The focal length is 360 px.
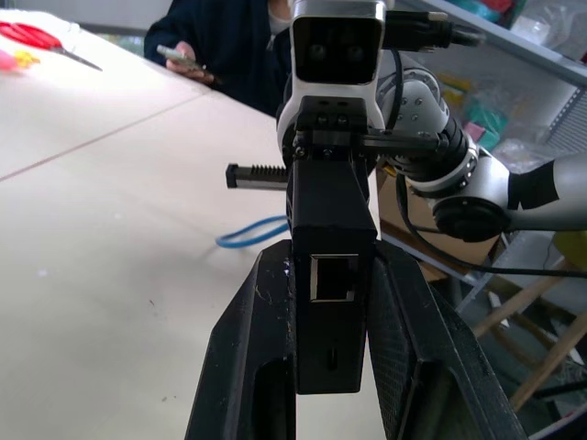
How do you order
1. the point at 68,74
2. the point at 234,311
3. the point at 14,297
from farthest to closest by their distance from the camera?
the point at 68,74 > the point at 14,297 > the point at 234,311

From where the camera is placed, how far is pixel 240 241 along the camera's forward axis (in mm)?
382

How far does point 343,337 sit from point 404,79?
216 mm

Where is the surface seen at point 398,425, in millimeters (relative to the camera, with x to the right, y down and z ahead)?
(19, 38, 67)

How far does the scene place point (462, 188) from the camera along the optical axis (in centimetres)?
31.7

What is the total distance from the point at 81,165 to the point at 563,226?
1.523ft

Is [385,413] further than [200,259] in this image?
No

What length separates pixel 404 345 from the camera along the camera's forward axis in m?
0.06

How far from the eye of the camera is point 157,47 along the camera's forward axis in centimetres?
85.4

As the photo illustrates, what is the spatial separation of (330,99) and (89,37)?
815mm

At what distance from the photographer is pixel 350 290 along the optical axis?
0.09m

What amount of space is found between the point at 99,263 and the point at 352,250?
0.26 m

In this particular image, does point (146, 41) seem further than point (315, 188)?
Yes

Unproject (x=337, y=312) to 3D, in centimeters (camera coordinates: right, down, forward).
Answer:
(1.1, 2.3, 9.2)

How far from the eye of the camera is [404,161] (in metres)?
0.30

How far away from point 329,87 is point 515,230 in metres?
0.25

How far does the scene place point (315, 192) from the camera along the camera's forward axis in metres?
0.10

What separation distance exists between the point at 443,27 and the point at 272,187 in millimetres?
112

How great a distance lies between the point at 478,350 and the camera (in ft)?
0.21

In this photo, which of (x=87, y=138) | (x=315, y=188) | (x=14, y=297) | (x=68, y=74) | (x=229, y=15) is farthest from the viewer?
(x=229, y=15)

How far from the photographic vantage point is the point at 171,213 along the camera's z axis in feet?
1.24

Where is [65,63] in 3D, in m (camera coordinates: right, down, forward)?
(-0.379, -0.263, 0.593)

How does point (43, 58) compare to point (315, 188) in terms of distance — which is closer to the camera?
point (315, 188)
